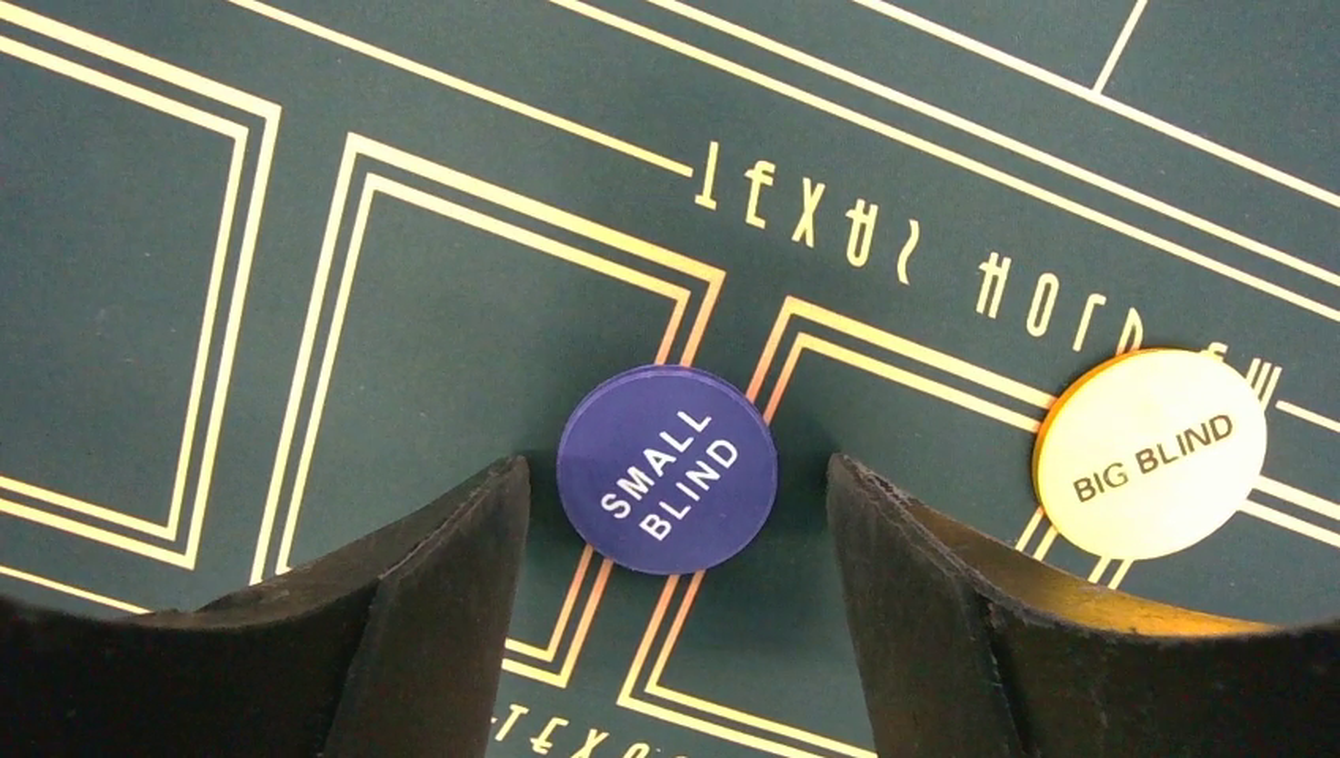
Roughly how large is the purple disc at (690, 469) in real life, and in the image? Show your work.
Physical size ≈ 4.7 cm
Edge pixels: (558, 469), (776, 469)
Apparent size = 776 − 558 = 218 px
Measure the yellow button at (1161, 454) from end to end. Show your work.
Physical size ≈ 4.9 cm
Edge pixels: (1034, 454), (1263, 454)
Apparent size = 1263 − 1034 = 229 px
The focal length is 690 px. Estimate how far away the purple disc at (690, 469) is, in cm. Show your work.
Depth = focal length × physical size / apparent size = 690 × 4.7 / 218 = 14.9 cm
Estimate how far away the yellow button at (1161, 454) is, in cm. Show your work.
Depth = focal length × physical size / apparent size = 690 × 4.9 / 229 = 14.8 cm
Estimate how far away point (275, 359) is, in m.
0.14
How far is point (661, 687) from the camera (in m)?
0.17
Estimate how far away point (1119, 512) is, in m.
0.15
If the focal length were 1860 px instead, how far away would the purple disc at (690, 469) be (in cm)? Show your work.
Depth = focal length × physical size / apparent size = 1860 × 4.7 / 218 = 40.1 cm
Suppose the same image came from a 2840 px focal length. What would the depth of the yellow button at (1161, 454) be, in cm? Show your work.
Depth = focal length × physical size / apparent size = 2840 × 4.9 / 229 = 60.8 cm
